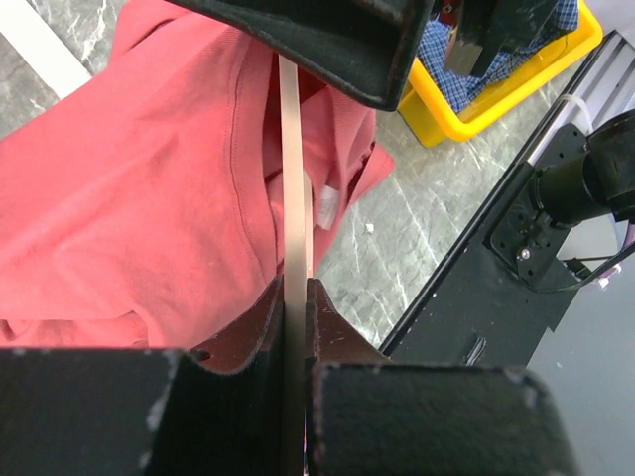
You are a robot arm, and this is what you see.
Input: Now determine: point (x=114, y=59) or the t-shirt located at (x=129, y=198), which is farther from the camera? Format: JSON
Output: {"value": "point (x=114, y=59)"}
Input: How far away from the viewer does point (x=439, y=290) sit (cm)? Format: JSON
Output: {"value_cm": 36}
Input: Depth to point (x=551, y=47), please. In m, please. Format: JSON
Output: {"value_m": 0.42}
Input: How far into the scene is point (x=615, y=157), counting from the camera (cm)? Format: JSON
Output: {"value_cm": 31}
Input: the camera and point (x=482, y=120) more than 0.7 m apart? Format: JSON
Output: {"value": false}
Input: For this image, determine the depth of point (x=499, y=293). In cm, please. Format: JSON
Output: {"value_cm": 37}
